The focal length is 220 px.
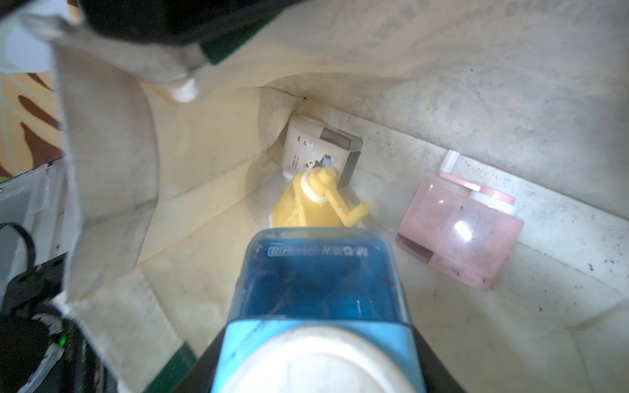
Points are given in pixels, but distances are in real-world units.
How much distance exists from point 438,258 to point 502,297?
8.3 centimetres

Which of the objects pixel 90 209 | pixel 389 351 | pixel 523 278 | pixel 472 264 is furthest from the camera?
pixel 523 278

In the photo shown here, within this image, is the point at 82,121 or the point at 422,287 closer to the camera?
the point at 82,121

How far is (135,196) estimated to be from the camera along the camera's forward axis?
9.9 centimetres

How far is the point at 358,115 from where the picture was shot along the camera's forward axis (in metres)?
0.231

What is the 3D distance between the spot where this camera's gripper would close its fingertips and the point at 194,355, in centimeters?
4.6

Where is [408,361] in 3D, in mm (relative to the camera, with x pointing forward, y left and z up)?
(60, -26, -43)

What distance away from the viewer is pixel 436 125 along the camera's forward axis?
0.634 ft

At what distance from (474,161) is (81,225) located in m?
0.267

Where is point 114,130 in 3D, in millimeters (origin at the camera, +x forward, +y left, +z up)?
(83, 75, 23)

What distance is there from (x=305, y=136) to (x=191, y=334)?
7.34 inches

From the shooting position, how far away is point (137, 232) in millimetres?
114

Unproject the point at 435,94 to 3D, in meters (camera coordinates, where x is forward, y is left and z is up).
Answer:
(0.172, -0.095, 0.074)

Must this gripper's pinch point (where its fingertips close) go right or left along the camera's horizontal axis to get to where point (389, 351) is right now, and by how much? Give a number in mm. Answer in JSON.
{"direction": "right", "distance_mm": 20}

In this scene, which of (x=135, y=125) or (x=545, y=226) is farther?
(x=545, y=226)

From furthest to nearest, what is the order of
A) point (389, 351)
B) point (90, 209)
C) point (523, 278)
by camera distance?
point (523, 278), point (90, 209), point (389, 351)

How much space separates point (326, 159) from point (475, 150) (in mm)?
134

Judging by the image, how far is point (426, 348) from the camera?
0.071m

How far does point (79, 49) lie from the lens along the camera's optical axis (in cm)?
6.9

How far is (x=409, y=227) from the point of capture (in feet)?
0.646

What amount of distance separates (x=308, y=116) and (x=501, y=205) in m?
0.195

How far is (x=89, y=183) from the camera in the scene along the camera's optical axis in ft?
0.263

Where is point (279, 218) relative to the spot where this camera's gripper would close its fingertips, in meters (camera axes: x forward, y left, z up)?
(0.121, 0.034, 0.030)

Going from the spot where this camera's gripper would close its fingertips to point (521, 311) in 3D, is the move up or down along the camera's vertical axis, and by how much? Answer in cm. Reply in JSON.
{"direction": "down", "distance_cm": 4.8}

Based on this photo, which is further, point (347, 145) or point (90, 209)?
point (347, 145)

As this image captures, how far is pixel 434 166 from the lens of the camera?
0.719 feet
